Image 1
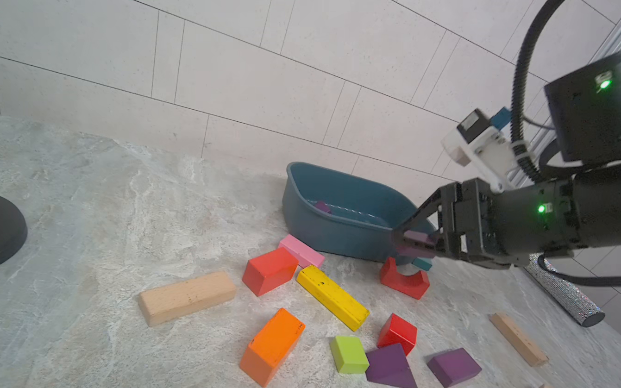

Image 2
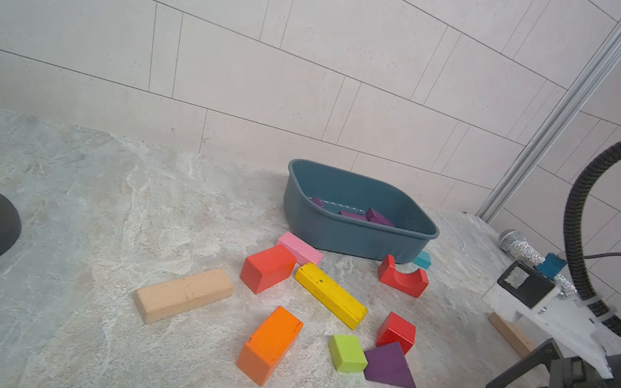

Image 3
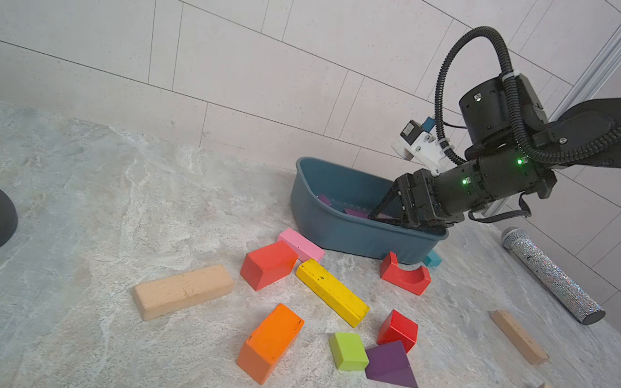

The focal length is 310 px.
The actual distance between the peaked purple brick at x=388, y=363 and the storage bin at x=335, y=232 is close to 7.4 inches.
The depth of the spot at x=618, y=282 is 30.4 inches.
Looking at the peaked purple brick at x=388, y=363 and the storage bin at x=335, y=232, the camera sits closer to the peaked purple brick.
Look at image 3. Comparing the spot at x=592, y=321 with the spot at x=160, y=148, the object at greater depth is the spot at x=592, y=321.
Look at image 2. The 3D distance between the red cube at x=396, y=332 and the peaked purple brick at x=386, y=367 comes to 1.6 inches.
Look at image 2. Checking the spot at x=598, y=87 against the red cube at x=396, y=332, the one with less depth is the red cube at x=396, y=332.
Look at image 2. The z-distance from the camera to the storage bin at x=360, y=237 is 18.7 inches.
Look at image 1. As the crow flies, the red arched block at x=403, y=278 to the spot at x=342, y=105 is 14.9 inches.
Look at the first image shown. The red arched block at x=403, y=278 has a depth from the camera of 18.8 inches.
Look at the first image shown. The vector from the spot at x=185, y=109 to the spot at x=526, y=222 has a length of 21.6 inches.
